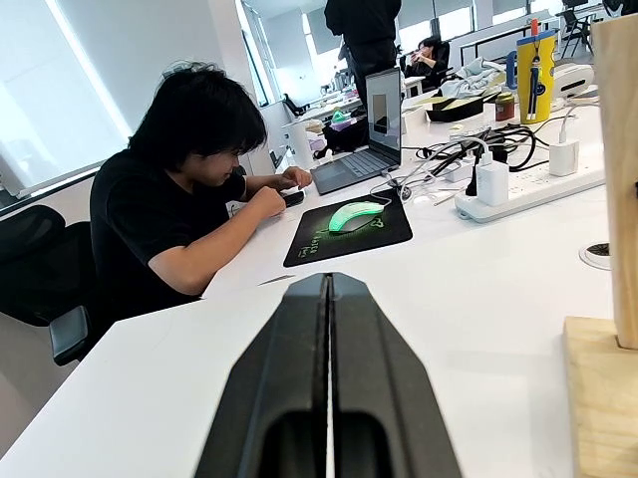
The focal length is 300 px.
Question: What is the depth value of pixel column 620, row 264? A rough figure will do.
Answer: approx. 20 centimetres

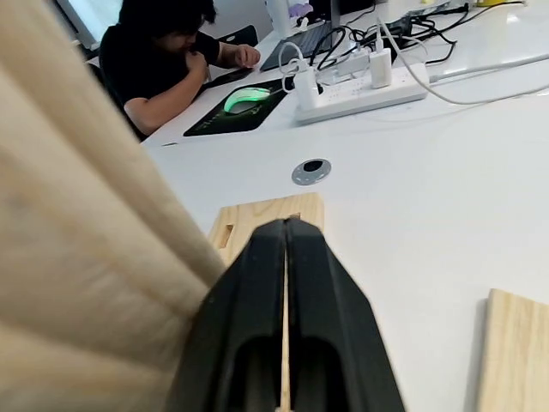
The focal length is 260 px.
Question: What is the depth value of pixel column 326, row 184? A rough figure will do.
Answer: approx. 34 centimetres

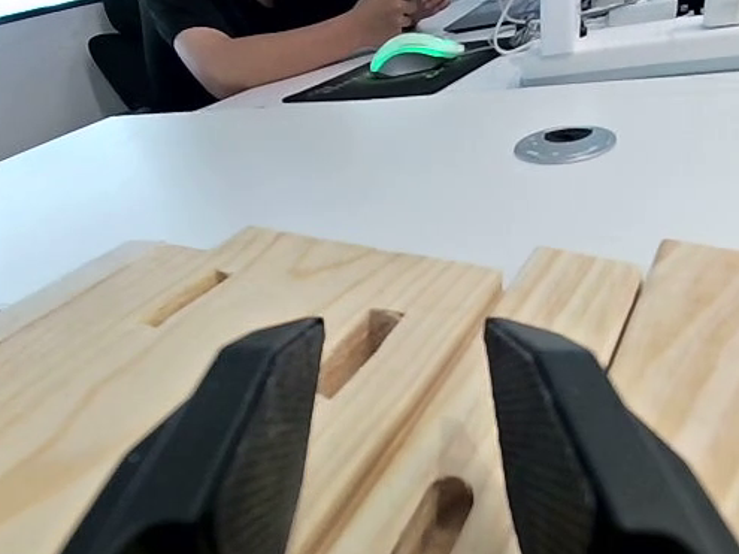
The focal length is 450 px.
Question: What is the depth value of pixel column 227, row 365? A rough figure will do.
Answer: approx. 7 centimetres

